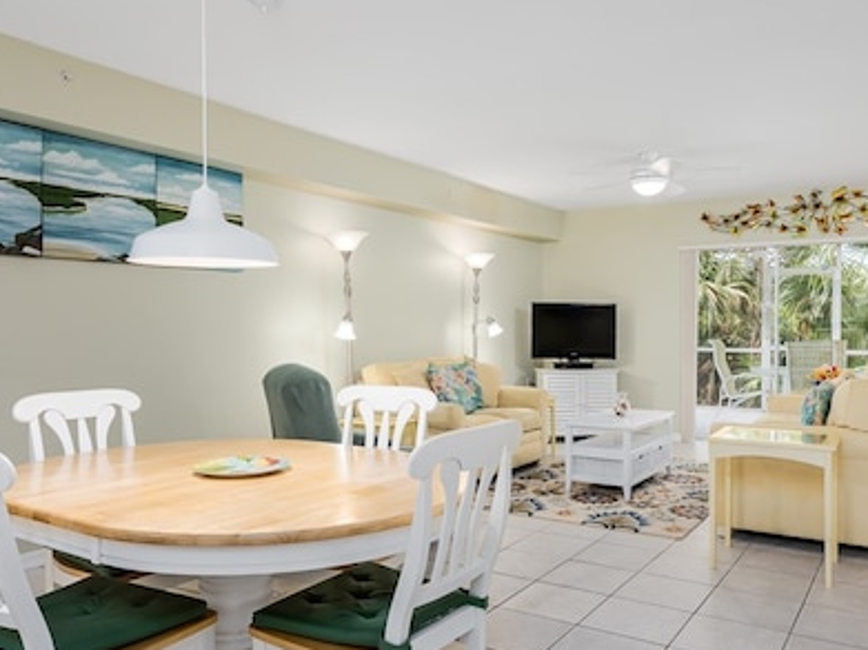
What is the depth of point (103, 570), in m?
2.36
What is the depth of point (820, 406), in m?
4.14
